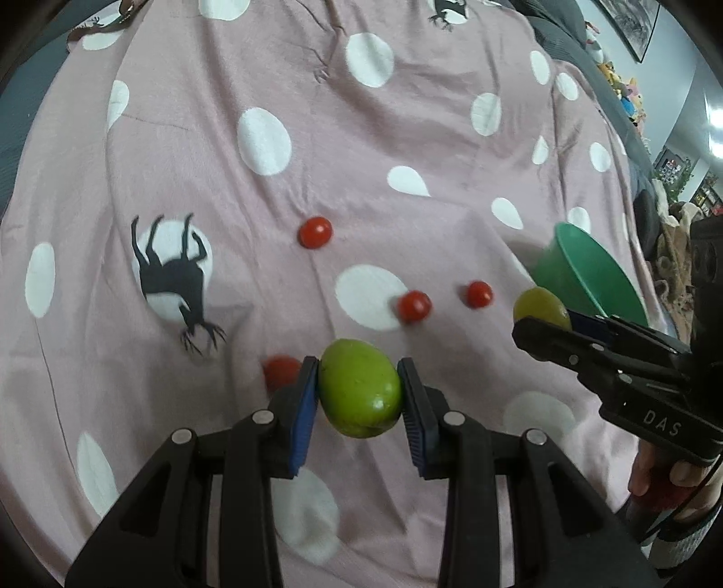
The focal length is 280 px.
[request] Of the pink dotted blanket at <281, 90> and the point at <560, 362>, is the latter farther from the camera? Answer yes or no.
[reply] No
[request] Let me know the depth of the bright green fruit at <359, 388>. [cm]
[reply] 9.3
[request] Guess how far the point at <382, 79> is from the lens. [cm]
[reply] 25.0
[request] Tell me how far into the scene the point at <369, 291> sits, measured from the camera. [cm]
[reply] 25.0
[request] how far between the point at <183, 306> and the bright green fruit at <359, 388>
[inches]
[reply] 5.4
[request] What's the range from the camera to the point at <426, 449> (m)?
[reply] 0.069
